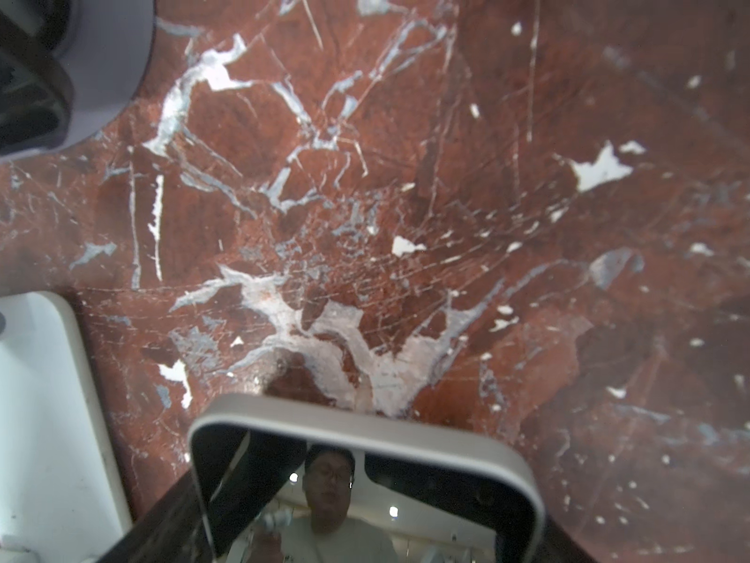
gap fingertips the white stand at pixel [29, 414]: 11.8 centimetres
